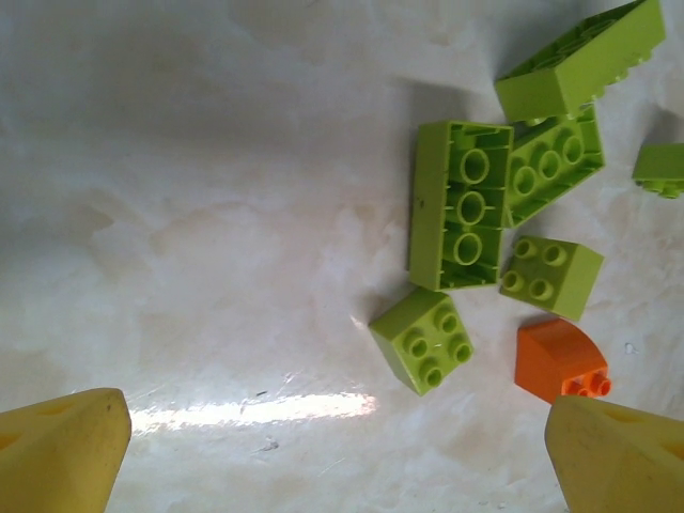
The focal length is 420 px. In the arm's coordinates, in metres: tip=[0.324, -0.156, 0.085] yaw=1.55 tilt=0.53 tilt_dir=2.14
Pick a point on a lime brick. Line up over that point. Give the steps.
Lime brick: at (462, 157)
Spot straight below the gripper: (253, 321)
Error right in the image ≈ 0.075 m
Error up in the image ≈ 0.061 m
Image right, in the arm's axes = (cos(yaw), sin(yaw)) = (cos(1.55), sin(1.55)) = (0.021, 1.000)
Image up, in the arm's axes = (-sin(yaw), cos(yaw)) = (-1.000, 0.021)
Move = error right * image right + error up * image up = 0.075 * (0.021, 1.000) + 0.061 * (-1.000, 0.021) = (-0.059, 0.076) m
Goal = tip + move = (0.324, -0.156) + (-0.059, 0.076) = (0.265, -0.080) m
Distance to move = sqrt((-0.059)^2 + 0.076^2) = 0.096 m
Already lined up (within 0.02 m)? 0.096 >= 0.02, so no
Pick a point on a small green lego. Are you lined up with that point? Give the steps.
Small green lego: at (658, 171)
Spot straight below the gripper: (253, 321)
Error right in the image ≈ 0.214 m
Error up in the image ≈ 0.058 m
Image right, in the arm's axes = (cos(yaw), sin(yaw)) = (cos(1.55), sin(1.55)) = (0.021, 1.000)
Image up, in the arm's axes = (-sin(yaw), cos(yaw)) = (-1.000, 0.021)
Move = error right * image right + error up * image up = 0.214 * (0.021, 1.000) + 0.058 * (-1.000, 0.021) = (-0.054, 0.215) m
Goal = tip + move = (0.324, -0.156) + (-0.054, 0.215) = (0.270, 0.059) m
Distance to move = sqrt((-0.054)^2 + 0.215^2) = 0.222 m
Lined up (within 0.02 m)? 0.222 >= 0.02, so no
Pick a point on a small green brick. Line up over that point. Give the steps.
Small green brick: at (421, 337)
Spot straight below the gripper: (253, 321)
Error right in the image ≈ 0.059 m
Error up in the image ≈ -0.008 m
Image right, in the arm's axes = (cos(yaw), sin(yaw)) = (cos(1.55), sin(1.55)) = (0.021, 1.000)
Image up, in the arm's axes = (-sin(yaw), cos(yaw)) = (-1.000, 0.021)
Move = error right * image right + error up * image up = 0.059 * (0.021, 1.000) + (-0.008) * (-1.000, 0.021) = (0.009, 0.059) m
Goal = tip + move = (0.324, -0.156) + (0.009, 0.059) = (0.333, -0.097) m
Distance to move = sqrt(0.009^2 + 0.059^2) = 0.060 m
Already lined up (within 0.02 m)? 0.060 >= 0.02, so no
